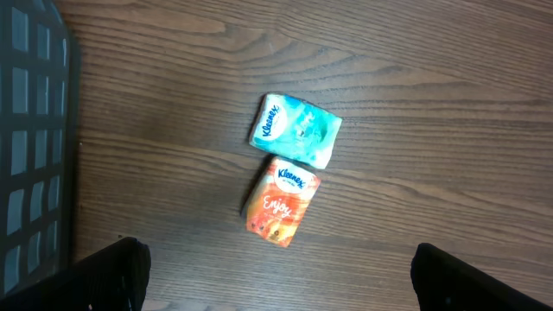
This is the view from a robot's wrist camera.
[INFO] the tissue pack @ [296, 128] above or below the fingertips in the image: above
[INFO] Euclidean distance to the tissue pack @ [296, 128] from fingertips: 17.4 cm
